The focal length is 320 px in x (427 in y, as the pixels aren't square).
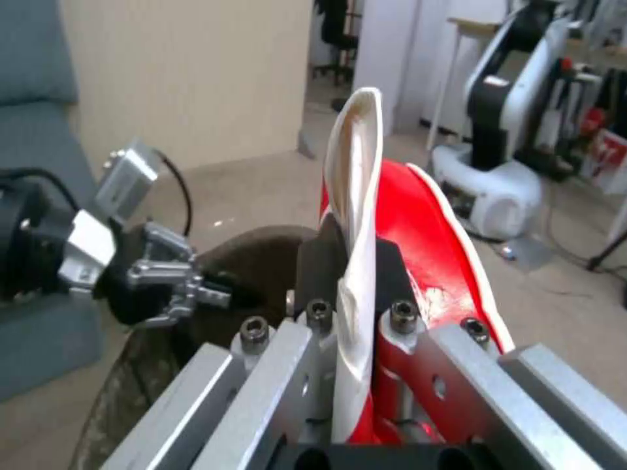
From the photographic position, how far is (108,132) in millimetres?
1280

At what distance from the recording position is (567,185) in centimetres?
233.2

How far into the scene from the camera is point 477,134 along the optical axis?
1535 millimetres

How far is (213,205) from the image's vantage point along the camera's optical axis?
1387 millimetres

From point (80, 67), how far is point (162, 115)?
12.27 inches

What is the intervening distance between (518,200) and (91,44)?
1800mm

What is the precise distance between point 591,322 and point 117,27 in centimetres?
195.9

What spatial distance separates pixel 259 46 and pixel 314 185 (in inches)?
22.71

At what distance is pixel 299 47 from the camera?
1.718m

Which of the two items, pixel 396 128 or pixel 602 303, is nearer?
pixel 602 303

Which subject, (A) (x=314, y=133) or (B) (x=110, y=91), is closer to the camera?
(B) (x=110, y=91)

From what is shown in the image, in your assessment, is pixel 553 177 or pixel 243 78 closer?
pixel 243 78

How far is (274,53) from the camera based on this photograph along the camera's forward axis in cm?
163.7

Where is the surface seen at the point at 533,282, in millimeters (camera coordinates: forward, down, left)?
(1354, 168, -939)

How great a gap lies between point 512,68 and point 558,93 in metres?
1.295

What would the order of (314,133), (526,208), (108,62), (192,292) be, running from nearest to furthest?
1. (192,292)
2. (108,62)
3. (526,208)
4. (314,133)

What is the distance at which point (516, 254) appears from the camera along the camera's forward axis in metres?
1.444

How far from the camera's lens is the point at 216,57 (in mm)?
1450

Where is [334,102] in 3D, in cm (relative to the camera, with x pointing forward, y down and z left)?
(302.7, -90.7, -19.9)

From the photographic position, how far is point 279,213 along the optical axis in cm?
140.7

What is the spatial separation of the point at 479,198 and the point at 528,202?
219 millimetres

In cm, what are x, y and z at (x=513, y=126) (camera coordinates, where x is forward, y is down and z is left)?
(137.1, -33.5, -86.1)

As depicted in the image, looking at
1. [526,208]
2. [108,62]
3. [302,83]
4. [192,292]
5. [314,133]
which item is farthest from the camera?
[314,133]
